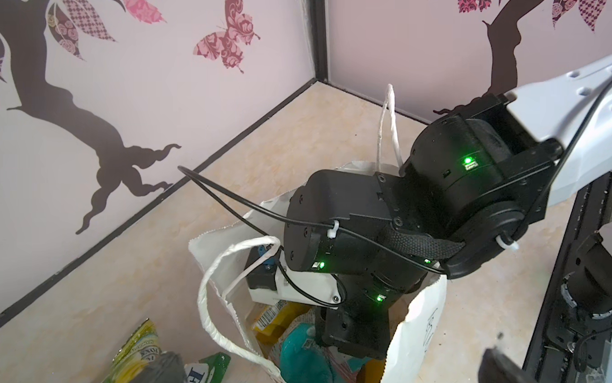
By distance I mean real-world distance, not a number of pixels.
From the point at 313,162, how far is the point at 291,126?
0.481 feet

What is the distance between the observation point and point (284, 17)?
823 millimetres

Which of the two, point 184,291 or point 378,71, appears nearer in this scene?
point 184,291

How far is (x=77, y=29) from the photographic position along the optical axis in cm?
51.2

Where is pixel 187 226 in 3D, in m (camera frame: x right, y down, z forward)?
(-0.238, 0.067, 0.639)

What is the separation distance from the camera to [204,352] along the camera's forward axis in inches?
18.93

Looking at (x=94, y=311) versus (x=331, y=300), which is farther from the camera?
(x=94, y=311)

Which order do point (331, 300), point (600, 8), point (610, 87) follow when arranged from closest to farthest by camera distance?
point (610, 87)
point (331, 300)
point (600, 8)

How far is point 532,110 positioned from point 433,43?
60.7 cm

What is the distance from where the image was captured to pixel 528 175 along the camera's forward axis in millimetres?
163

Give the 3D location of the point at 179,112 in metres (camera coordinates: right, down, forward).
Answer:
(-0.277, -0.164, 0.702)

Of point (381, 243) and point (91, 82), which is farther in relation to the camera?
point (91, 82)

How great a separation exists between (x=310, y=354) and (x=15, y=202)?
21.60 inches

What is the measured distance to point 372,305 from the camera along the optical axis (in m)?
0.267

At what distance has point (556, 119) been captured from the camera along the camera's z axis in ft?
0.558

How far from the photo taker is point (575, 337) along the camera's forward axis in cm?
42.0

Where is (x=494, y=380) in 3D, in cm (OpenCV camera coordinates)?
(5.1, 4.8, 7.8)

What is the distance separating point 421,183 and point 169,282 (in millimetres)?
503

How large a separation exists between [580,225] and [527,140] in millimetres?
537

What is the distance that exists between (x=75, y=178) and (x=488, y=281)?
2.496 feet

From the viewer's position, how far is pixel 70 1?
49.2 cm

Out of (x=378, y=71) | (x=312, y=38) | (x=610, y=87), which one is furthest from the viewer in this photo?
(x=312, y=38)

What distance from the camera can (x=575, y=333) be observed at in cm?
42.1
